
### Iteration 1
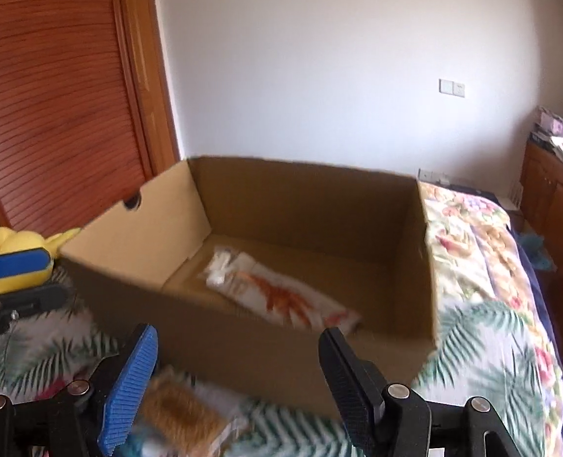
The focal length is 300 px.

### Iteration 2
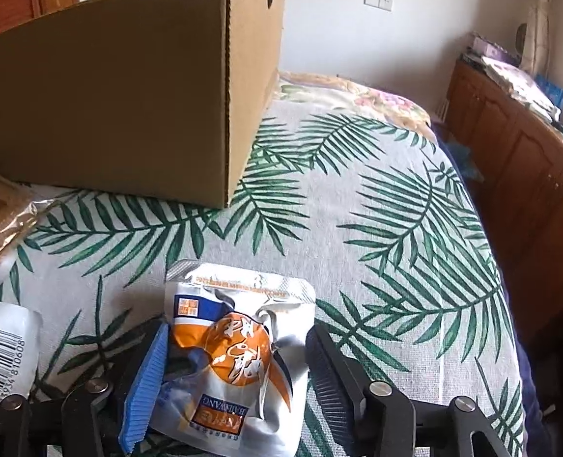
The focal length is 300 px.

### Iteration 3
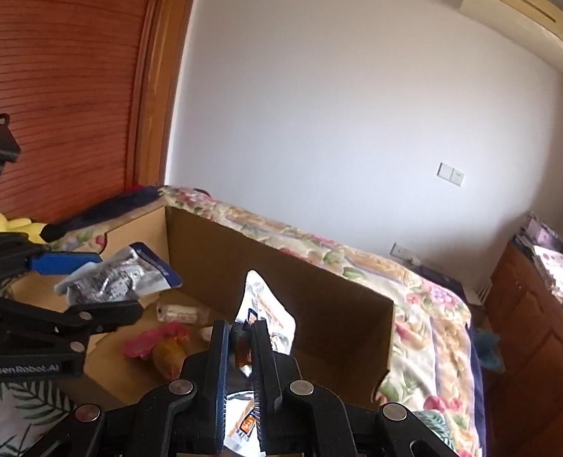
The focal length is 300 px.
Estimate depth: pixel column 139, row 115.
approx. 1059 mm

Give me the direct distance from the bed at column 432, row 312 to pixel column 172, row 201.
approx. 1100 mm

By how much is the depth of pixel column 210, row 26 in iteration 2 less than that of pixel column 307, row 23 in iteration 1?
1424 mm

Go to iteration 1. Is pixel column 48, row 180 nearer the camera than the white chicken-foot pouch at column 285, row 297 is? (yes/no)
no

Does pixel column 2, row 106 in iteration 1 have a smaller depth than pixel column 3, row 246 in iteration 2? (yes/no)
no

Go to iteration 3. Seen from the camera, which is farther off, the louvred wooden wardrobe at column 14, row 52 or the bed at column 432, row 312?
the bed

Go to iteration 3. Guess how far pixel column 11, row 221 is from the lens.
approx. 579 mm

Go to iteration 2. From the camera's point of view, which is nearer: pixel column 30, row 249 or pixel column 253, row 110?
pixel column 30, row 249

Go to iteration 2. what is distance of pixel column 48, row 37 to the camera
approx. 90 mm

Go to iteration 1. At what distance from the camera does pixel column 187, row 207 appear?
approx. 397 mm

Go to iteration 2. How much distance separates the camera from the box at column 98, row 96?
approx. 119 mm

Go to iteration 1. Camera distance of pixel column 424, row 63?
approx. 1450 mm

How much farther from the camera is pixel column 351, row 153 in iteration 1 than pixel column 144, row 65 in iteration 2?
1799 mm

